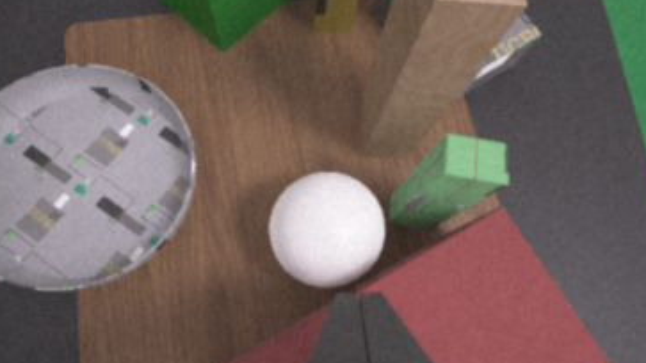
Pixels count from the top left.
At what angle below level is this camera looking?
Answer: 71°
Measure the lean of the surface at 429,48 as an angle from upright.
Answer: 0°
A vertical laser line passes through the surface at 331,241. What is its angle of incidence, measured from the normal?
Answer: 22°
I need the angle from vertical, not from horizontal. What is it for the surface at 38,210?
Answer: 90°
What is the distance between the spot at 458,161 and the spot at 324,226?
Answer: 6.0 cm
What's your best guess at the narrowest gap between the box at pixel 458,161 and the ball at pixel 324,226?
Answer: 1.1 cm
